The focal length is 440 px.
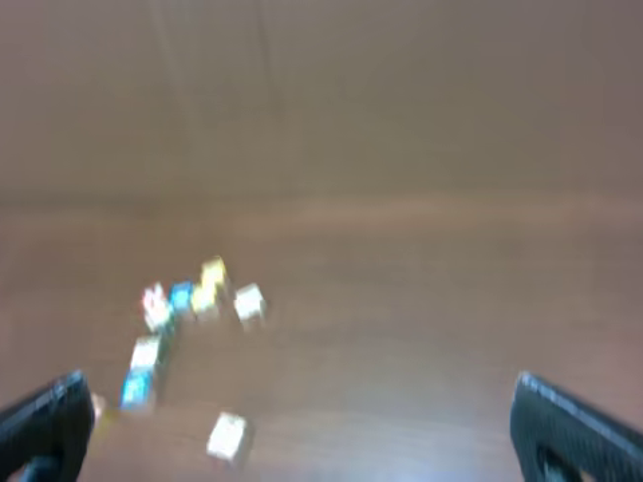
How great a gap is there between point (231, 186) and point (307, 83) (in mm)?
235

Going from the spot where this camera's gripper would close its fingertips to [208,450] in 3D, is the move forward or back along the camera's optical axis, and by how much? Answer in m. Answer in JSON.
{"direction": "forward", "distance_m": 0.366}

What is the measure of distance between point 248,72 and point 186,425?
0.46 metres

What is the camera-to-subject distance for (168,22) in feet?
1.85

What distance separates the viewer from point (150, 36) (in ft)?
1.90

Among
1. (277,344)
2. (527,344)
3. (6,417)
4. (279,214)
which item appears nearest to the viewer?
(6,417)

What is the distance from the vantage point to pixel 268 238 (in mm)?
695

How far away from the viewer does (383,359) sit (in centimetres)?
51.3

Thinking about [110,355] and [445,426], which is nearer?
[445,426]

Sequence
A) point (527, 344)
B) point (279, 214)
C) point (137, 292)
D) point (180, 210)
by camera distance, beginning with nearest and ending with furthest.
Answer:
point (527, 344) → point (137, 292) → point (279, 214) → point (180, 210)

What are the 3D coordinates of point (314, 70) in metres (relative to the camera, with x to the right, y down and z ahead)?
(-0.011, -0.231, 0.586)

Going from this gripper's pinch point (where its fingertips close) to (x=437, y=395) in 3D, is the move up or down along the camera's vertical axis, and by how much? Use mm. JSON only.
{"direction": "down", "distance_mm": 132}

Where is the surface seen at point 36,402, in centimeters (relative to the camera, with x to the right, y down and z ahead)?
(-5.1, 2.9, 7.4)

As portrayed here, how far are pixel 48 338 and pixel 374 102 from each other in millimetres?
574

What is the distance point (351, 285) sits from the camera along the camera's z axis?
23.69 inches

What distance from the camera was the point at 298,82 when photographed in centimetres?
59.9

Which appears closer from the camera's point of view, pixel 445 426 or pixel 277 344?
pixel 445 426

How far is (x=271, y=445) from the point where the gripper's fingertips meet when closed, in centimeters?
40.9

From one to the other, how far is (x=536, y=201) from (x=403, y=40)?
317 millimetres

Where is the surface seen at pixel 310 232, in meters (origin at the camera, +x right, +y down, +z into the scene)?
(-0.019, -0.014, 0.692)

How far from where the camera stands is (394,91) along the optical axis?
59.2cm

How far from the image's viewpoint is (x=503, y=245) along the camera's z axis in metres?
0.61

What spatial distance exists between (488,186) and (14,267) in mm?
811

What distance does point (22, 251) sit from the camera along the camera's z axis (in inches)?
30.22

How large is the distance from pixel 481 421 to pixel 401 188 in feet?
1.21

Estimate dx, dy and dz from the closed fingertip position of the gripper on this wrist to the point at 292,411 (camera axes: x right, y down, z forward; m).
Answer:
(-0.027, 0.155, 0.386)

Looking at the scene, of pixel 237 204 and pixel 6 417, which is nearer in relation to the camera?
pixel 6 417
